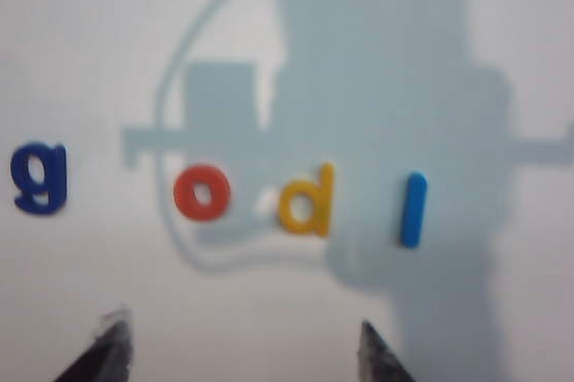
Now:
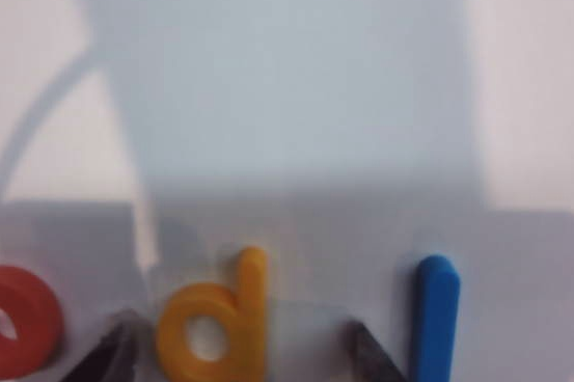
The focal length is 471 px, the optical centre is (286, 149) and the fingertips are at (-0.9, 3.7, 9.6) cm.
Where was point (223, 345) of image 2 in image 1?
[310, 211]
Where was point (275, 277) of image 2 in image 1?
[338, 179]
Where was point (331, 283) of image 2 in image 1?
[365, 183]
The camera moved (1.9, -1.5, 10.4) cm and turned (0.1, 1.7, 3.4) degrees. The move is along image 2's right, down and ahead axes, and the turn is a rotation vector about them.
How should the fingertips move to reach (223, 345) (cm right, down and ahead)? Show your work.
In image 1: (310, 211)
Lens distortion: small
With the camera's turn undone = (310, 211) rotated by (-0.1, -1.7, -3.4) degrees = (300, 211)
Shift in y = 211 - 345 = -134 px
Pixels from centre = 211 - 149 = 62 px
Depth = (focal length * move down - pixels from centre * move ahead) / shift = (471 * (-1.5) - 62 * 10.4) / (-134) = (-706.5 - 644.8) / (-134) = -1351.3 / (-134) = 10.1 cm
Right of the camera = (x - centre x) * depth / focal length = (223 - 286) * 10.1 / 471 = -1.4 cm
Down from the camera = (y - centre y) * depth / focal length = (345 - 149) * 10.1 / 471 = 4.2 cm
From the fingertips = (right, down, depth) - fingertips = (-1.4, 4.2, 10.1) - (-0.9, 3.7, 9.6) = (-0.5, 0.5, 0.5) cm
Between the fingers? yes
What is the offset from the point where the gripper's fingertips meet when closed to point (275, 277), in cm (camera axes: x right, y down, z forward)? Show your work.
In image 1: (338, 179)
Lens distortion: small
With the camera's turn undone = (338, 179) rotated by (-0.1, -1.7, -3.4) degrees = (326, 177)
Shift in y = 177 - 277 = -100 px
Pixels from centre = 177 - 149 = 28 px
Depth = (focal length * move down - pixels from centre * move ahead) / shift = (471 * (-1.5) - 28 * 10.4) / (-100) = (-706.5 - 291.2) / (-100) = -997.7 / (-100) = 10.0 cm
Right of the camera = (x - centre x) * depth / focal length = (275 - 286) * 10.0 / 471 = -0.2 cm
Down from the camera = (y - centre y) * depth / focal length = (277 - 149) * 10.0 / 471 = 2.7 cm
From the fingertips = (right, down, depth) - fingertips = (-0.2, 2.7, 10.0) - (-0.9, 3.7, 9.6) = (0.7, -1.0, 0.4) cm
Between the fingers? maybe
